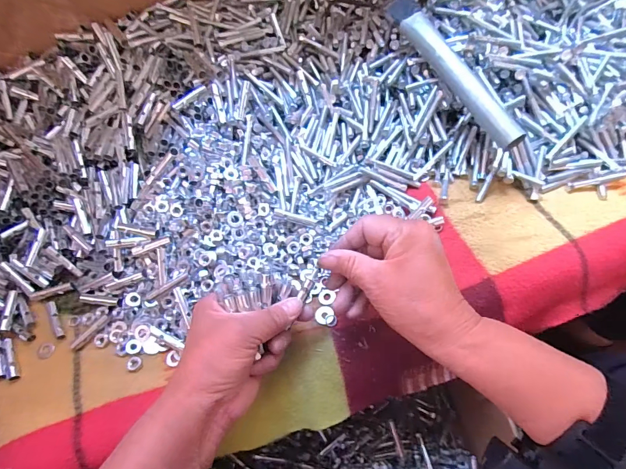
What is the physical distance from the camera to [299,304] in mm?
299

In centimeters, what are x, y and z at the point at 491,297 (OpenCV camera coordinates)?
(17.1, 6.1, 34.8)

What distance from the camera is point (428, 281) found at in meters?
0.254

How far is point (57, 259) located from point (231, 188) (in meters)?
0.208

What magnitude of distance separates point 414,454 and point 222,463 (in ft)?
0.863

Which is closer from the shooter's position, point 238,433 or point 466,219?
point 238,433

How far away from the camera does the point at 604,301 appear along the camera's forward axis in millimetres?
387

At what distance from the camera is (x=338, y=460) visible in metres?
0.483

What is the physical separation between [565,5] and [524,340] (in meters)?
0.484

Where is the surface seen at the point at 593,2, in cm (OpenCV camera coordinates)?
(36.2, -29.7, 50.2)

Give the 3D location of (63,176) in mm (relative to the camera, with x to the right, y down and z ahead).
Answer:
(-281, -64, 417)

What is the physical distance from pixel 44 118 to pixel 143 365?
0.326 meters

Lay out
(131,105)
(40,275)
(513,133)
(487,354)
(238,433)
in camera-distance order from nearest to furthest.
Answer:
(487,354)
(238,433)
(513,133)
(40,275)
(131,105)

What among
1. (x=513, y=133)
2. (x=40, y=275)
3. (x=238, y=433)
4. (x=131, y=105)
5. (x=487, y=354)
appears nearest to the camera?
(x=487, y=354)

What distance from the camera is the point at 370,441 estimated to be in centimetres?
47.6

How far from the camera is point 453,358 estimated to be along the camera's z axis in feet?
0.796

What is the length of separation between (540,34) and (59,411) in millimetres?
703

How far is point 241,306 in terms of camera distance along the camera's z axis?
0.930 feet

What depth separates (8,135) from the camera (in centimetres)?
43.7

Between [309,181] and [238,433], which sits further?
[309,181]

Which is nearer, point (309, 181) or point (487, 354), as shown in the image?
point (487, 354)

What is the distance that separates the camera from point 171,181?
40.7 cm

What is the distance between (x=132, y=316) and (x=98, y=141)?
8.54 inches
